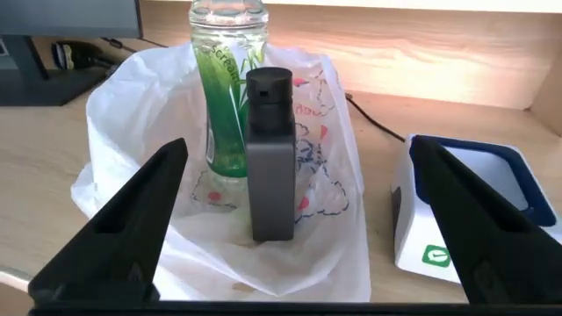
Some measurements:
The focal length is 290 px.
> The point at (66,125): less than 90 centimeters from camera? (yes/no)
Yes.
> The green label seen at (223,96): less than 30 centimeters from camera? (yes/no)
Yes.
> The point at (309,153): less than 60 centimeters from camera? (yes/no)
Yes.
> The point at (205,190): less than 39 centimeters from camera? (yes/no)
Yes.
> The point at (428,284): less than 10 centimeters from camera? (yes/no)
No.
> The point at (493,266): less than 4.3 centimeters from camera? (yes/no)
No.
